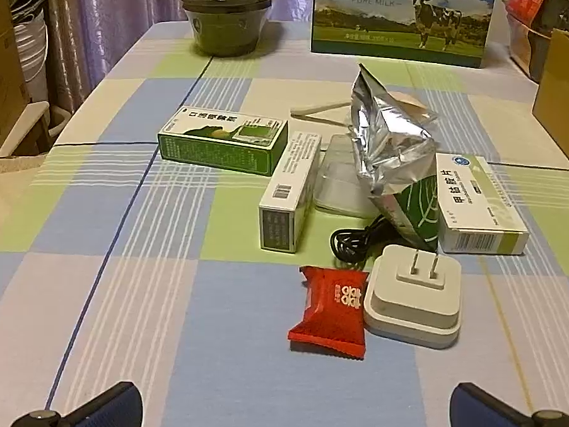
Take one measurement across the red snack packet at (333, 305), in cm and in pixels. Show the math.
Actual span ~ 5.4 cm
Edge pixels: (324, 350), (341, 269)
Span in pixels = sqrt((341 - 324)**2 + (350 - 269)**2) = 83 px
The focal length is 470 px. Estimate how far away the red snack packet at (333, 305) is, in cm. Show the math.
Distance from the camera = focal length * actual span / span in pixels = 470 * 5.4 / 83 = 30.6 cm
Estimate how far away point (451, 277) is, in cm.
29.6
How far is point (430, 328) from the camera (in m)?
0.281
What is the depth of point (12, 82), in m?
1.126
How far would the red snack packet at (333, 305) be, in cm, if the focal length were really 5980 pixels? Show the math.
Distance from the camera = focal length * actual span / span in pixels = 5980 * 5.4 / 83 = 389.1 cm
